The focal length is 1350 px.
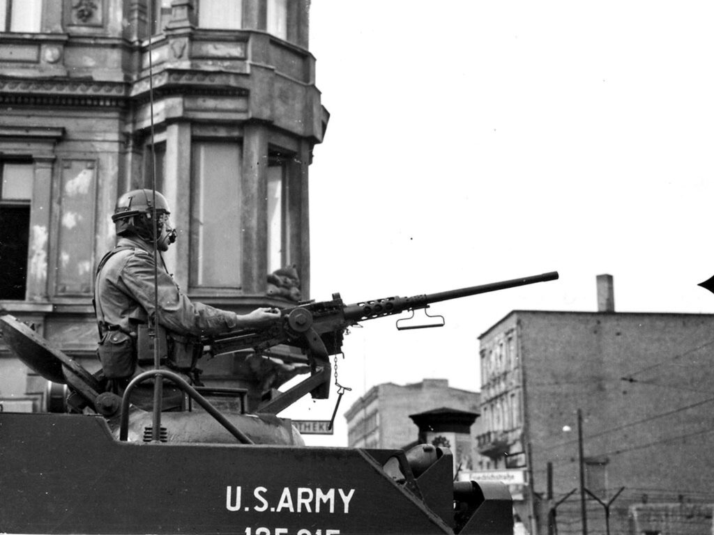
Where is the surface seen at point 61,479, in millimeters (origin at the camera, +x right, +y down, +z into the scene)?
(-1231, 885, 5621)

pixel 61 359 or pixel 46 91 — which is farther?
pixel 46 91

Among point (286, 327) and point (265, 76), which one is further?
point (265, 76)

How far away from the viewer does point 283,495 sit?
574 centimetres

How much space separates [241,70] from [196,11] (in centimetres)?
124

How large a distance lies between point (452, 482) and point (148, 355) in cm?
177

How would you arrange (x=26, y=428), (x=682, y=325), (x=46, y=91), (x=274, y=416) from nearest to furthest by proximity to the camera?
(x=26, y=428) < (x=274, y=416) < (x=46, y=91) < (x=682, y=325)

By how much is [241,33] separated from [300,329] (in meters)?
13.4

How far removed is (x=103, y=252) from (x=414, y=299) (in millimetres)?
11633

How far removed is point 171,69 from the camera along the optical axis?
65.0 ft

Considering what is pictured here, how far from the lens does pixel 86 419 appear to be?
18.7 ft

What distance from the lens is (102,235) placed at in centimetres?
1953

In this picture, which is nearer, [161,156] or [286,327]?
[286,327]

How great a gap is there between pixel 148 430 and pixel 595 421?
206ft

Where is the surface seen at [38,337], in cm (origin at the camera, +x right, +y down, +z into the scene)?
(-165, 36, 700)

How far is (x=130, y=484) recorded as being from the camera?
563cm

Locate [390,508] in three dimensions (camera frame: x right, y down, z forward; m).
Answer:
(0.15, 1.05, 5.86)

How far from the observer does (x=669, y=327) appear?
67.6 m

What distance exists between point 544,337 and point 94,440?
6416cm

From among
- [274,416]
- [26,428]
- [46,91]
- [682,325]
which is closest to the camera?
[26,428]

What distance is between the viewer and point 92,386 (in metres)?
7.13

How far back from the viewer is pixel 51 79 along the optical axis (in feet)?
65.5

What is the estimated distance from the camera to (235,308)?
19078mm
